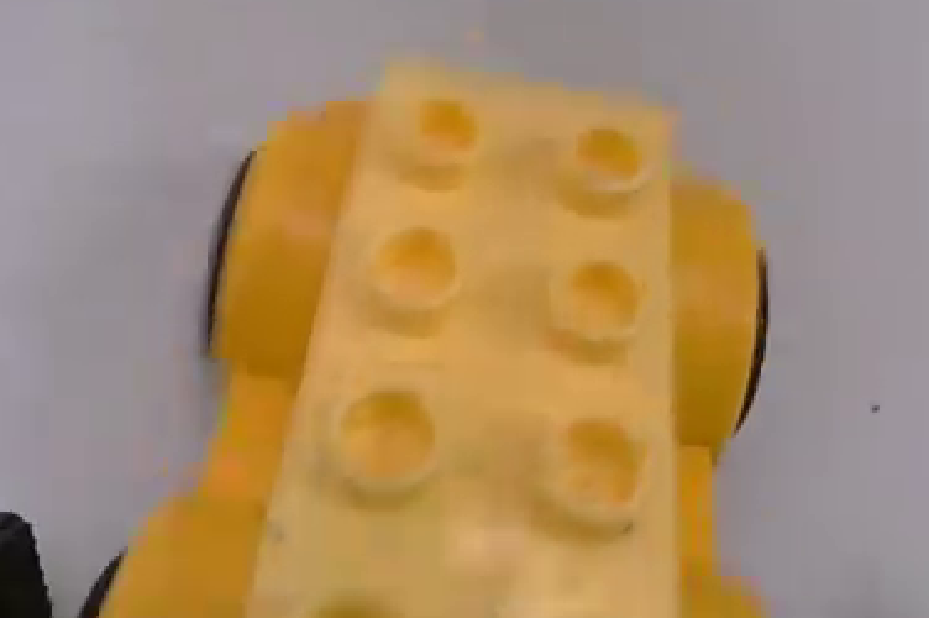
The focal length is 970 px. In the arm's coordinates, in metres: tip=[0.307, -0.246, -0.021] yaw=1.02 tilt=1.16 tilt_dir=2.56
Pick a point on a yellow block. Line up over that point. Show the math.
Yellow block: pixel (465, 614)
Where the gripper would land: (510, 559)
Error right in the image ≈ -0.005 m
Error up in the image ≈ -0.013 m
Image right, in the arm's axes = (cos(yaw), sin(yaw)) = (cos(1.02), sin(1.02)) = (0.523, 0.852)
Image up, in the arm's axes = (-sin(yaw), cos(yaw)) = (-0.852, 0.523)
Move = error right × image right + error up × image up = -0.005 × (0.523, 0.852) + (-0.013) × (-0.852, 0.523) = (0.008, -0.011) m
Target = tip + move = (0.307, -0.246) + (0.008, -0.011) = (0.315, -0.257) m
Distance to move = √(0.008² + (-0.011)²) = 0.014 m
Lined up already (within 0.02 m)? 0.014 < 0.02, so yes
